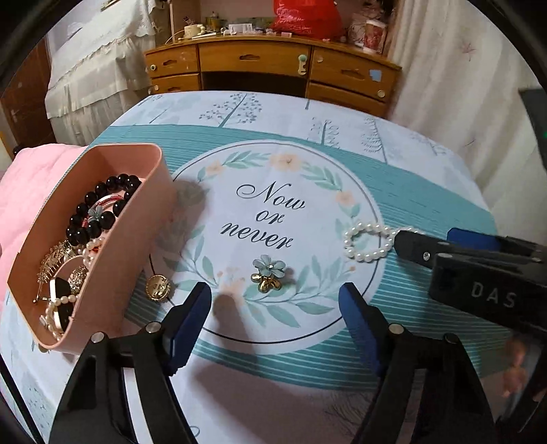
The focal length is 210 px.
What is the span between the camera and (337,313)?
0.125 m

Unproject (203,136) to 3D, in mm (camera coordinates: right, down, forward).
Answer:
(-81, -113, 223)

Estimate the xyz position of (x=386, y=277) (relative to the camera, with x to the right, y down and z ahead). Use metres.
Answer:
(0.086, 0.034, 0.138)

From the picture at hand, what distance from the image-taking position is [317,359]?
10.9 centimetres

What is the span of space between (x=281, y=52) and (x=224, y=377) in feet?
2.999

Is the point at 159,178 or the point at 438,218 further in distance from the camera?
the point at 438,218

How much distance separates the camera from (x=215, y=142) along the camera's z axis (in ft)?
0.708

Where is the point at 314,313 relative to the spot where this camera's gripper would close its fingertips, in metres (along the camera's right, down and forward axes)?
(0.027, 0.017, -0.006)

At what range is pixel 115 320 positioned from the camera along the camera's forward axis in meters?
0.103

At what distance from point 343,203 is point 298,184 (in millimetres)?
43

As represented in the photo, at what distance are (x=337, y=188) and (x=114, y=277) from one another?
0.191m

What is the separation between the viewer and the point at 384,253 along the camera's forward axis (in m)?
0.145

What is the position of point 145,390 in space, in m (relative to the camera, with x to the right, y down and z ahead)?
(-0.038, 0.047, 0.040)

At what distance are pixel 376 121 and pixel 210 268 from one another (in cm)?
32.0

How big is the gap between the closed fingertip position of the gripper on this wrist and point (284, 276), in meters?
0.012

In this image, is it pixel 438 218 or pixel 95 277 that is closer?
pixel 95 277

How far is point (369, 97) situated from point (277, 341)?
0.884 m

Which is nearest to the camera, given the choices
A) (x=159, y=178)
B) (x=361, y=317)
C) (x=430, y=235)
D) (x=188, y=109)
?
(x=361, y=317)

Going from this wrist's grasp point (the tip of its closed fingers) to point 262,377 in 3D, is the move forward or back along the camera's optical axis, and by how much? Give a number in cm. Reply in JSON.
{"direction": "back", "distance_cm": 2.9}

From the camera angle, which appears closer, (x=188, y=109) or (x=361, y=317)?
(x=361, y=317)

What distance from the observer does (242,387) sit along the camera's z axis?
9.8 centimetres

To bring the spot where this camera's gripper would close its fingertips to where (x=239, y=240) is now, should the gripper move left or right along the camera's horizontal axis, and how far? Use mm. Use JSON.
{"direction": "left", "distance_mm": 23}

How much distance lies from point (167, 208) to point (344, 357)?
0.552ft

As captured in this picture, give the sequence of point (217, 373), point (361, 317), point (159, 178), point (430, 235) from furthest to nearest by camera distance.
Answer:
point (430, 235) → point (159, 178) → point (217, 373) → point (361, 317)

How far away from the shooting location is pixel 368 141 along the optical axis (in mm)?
236

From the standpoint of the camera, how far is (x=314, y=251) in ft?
0.487

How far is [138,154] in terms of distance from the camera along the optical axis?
6.04 inches
